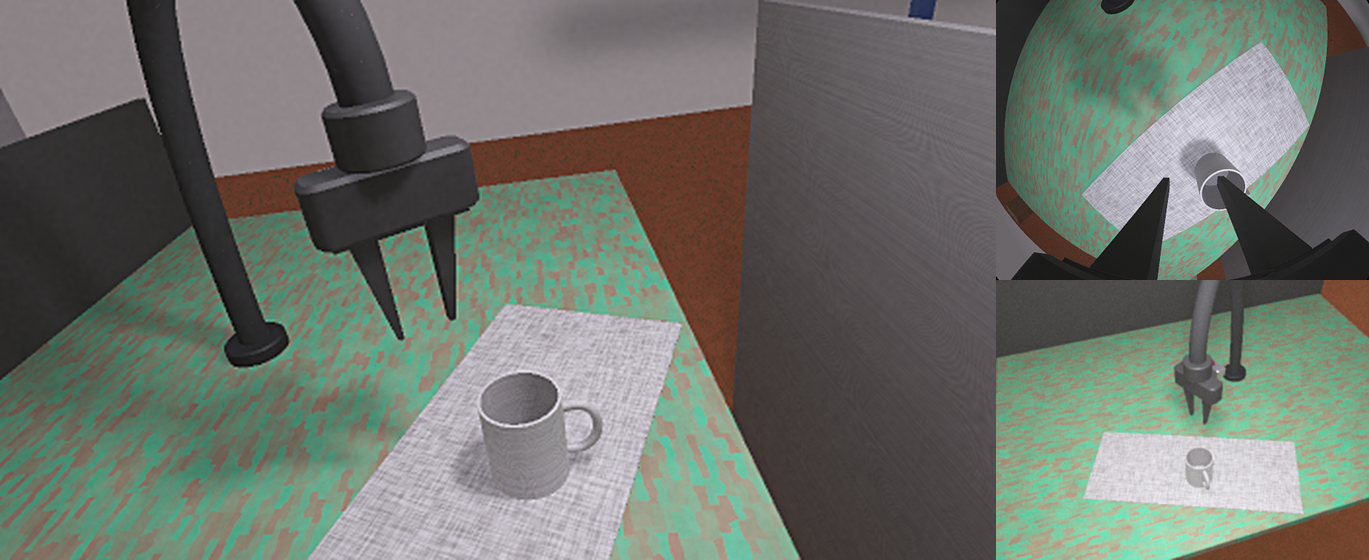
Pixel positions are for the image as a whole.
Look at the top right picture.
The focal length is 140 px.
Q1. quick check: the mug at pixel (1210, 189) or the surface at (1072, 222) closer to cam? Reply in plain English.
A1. The mug at pixel (1210, 189) is in front.

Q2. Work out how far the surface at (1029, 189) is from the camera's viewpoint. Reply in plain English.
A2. Around 0.327 m.

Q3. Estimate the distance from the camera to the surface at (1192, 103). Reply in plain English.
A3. Estimated at 0.282 m.

